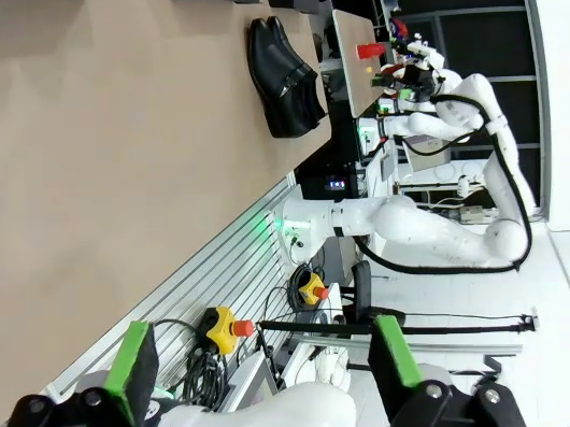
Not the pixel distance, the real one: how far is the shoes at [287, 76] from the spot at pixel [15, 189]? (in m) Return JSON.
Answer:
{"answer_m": 0.609}
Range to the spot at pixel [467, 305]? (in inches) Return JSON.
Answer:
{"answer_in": 138.2}
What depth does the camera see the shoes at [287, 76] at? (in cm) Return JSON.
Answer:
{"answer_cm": 79.8}
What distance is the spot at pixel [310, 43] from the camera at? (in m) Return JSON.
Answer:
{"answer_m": 1.123}
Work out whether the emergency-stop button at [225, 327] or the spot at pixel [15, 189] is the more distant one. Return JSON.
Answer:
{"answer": "emergency-stop button at [225, 327]"}
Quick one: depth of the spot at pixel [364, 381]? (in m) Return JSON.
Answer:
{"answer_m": 2.899}
